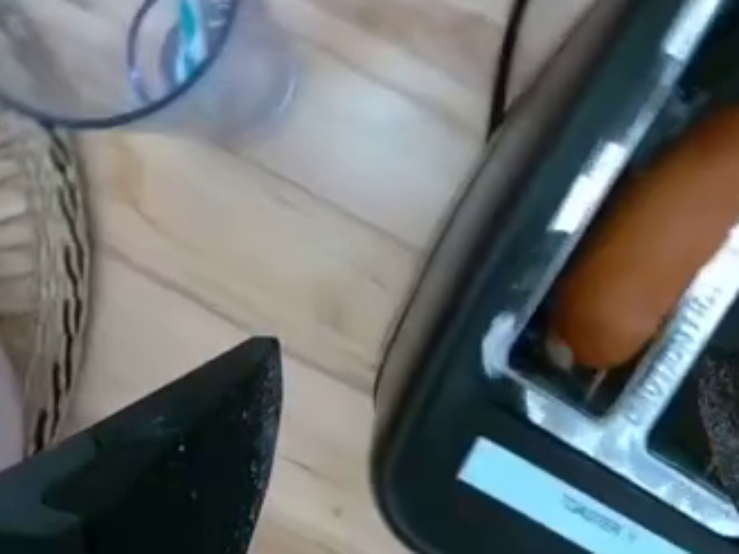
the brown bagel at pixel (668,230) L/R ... Right.
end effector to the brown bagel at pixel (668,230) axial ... 74 mm.
